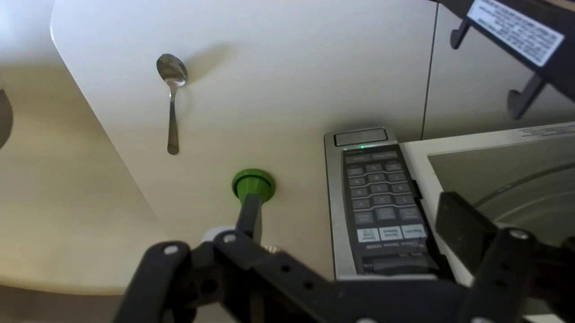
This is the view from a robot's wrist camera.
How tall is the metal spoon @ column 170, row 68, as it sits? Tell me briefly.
It's 15 mm tall.
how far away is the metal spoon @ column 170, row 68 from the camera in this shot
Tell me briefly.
Around 404 mm.
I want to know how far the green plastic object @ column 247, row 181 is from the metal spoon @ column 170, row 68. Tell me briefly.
Straight line: 199 mm.
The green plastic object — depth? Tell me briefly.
Close to 514 mm.
